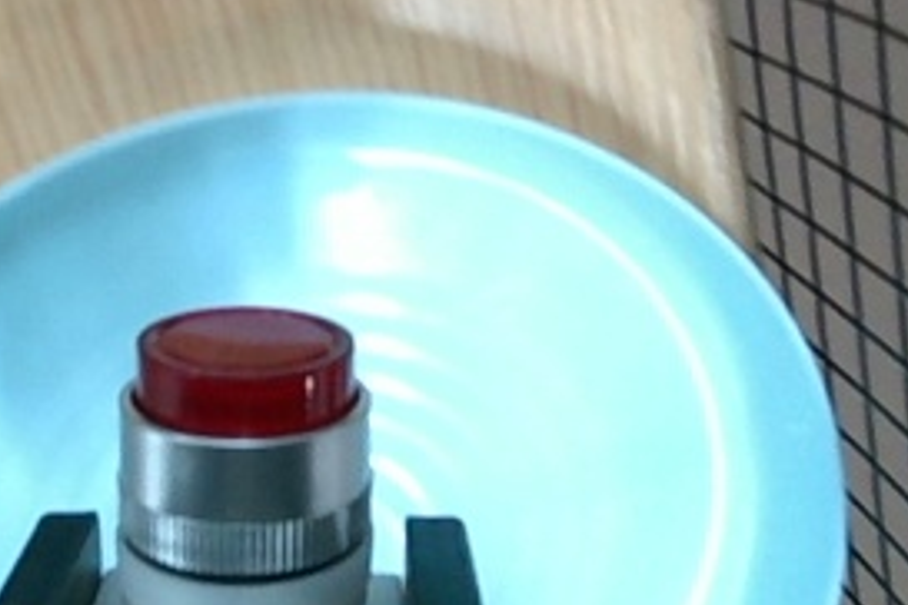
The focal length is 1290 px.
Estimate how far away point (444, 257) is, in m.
0.216
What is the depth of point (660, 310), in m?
0.218
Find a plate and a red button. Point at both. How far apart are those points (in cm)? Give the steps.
Plate: at (597, 383), depth ~ 22.6 cm
Red button: at (241, 367), depth ~ 13.1 cm
Gap in the image plane ~ 5.9 cm
Depth gap = 22.6 - 13.1 = 9.5 cm
Distance = sqrt(gap in the image plane**2 + depth gap**2) = sqrt(5.9**2 + 9.5**2) = 11.2 cm
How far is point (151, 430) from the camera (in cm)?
12.9
